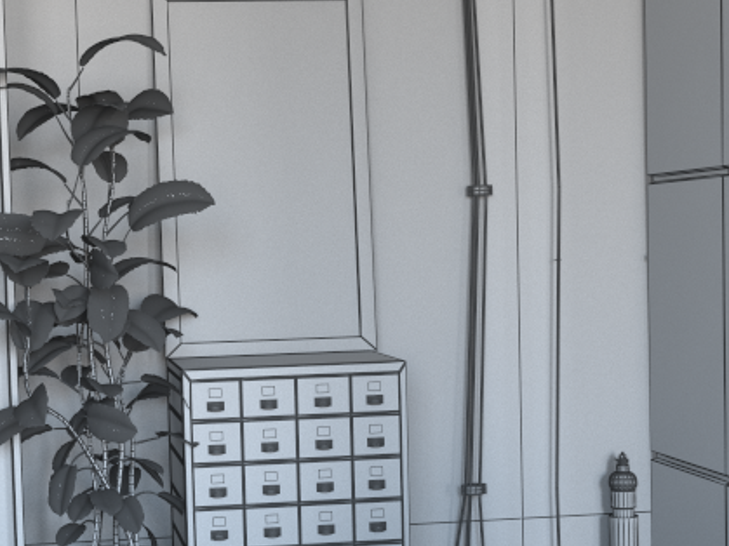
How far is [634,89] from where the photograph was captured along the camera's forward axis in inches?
249

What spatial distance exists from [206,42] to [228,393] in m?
1.44

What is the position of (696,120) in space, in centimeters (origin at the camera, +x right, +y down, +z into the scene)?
(90, -41, 432)

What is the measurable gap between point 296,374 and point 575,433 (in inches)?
57.4

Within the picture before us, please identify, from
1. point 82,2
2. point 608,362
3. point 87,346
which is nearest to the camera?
point 87,346

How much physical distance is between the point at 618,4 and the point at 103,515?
2877 millimetres

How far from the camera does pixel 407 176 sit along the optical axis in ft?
20.2

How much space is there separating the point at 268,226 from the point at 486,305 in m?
0.95

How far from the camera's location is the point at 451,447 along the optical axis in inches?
244

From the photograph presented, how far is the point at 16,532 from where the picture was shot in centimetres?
515

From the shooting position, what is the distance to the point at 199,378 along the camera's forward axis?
5.30 meters

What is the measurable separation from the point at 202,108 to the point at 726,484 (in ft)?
8.59

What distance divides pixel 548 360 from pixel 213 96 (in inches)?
67.4

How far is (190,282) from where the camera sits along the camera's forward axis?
5845mm

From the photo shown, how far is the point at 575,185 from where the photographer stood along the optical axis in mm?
6290

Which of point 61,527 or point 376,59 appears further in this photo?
point 376,59

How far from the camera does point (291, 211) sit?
595 centimetres

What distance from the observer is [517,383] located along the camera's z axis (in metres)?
6.25

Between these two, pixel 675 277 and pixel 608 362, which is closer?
pixel 675 277

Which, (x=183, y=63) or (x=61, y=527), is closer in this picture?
(x=61, y=527)

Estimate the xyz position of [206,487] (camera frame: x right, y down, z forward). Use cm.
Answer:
(-55, 75, 532)

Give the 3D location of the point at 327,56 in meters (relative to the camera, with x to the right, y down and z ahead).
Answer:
(-0.15, -0.84, 6.02)

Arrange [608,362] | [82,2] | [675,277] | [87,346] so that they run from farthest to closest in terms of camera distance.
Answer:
[608,362] > [82,2] > [87,346] > [675,277]
